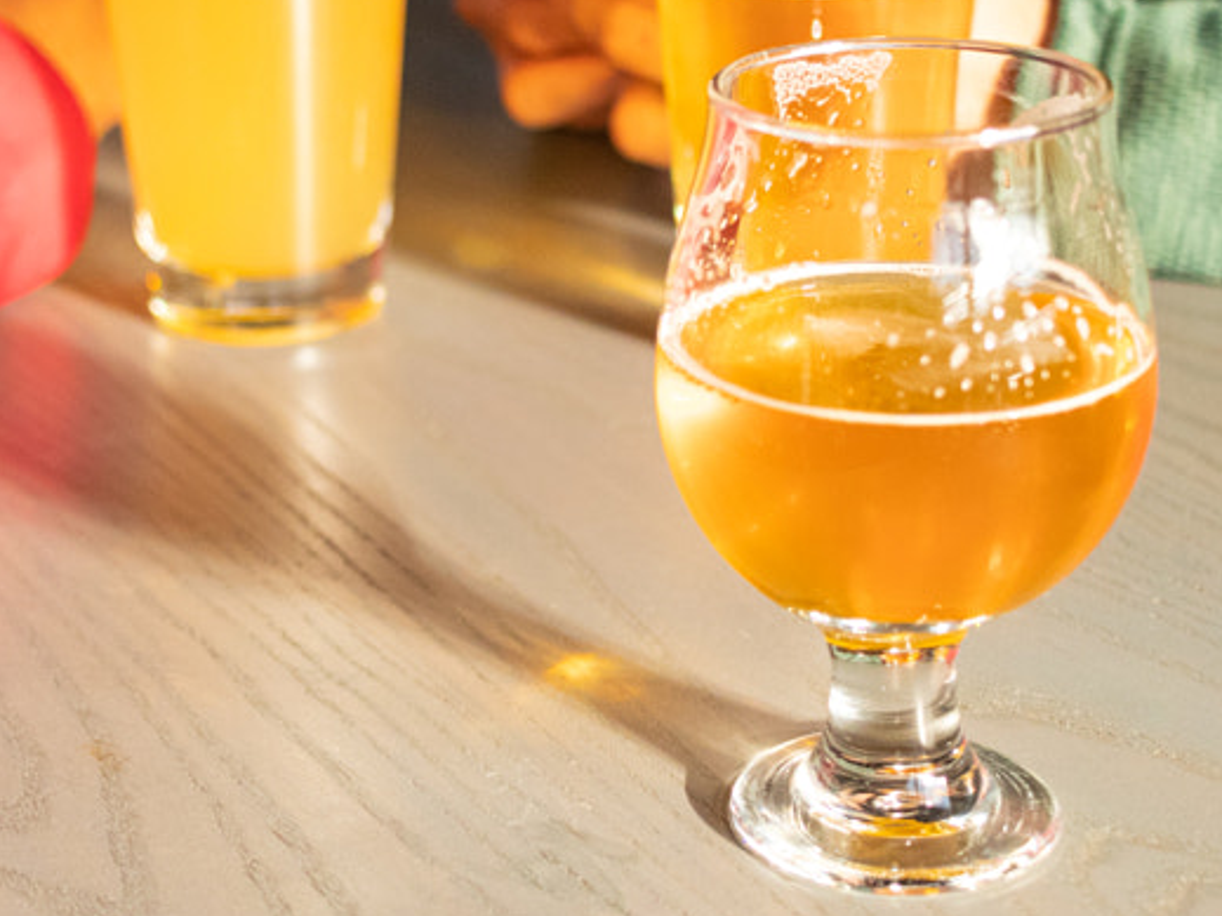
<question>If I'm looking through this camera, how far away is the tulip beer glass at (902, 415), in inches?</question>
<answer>roughly 23.3 inches</answer>
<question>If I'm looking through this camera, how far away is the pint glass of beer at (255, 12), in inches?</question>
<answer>roughly 31.4 inches</answer>
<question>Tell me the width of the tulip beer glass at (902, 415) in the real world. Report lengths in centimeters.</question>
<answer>roughly 9.0 centimeters</answer>
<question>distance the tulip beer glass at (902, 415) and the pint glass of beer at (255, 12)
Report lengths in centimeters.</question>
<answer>roughly 25.7 centimeters</answer>
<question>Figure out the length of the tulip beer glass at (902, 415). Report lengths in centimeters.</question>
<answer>roughly 15.4 centimeters</answer>
